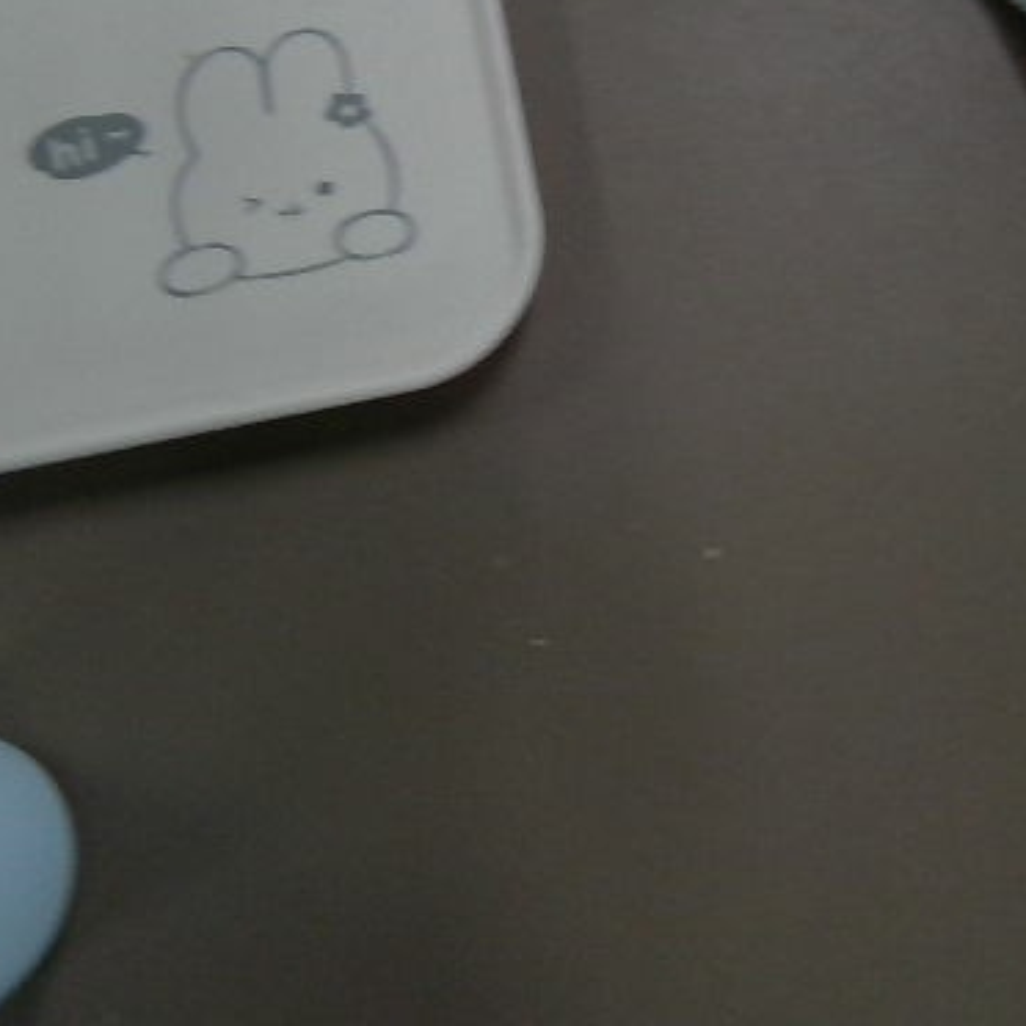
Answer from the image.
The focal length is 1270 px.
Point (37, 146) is 0.0 inches above the work surface.
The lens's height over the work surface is 11.1 inches.
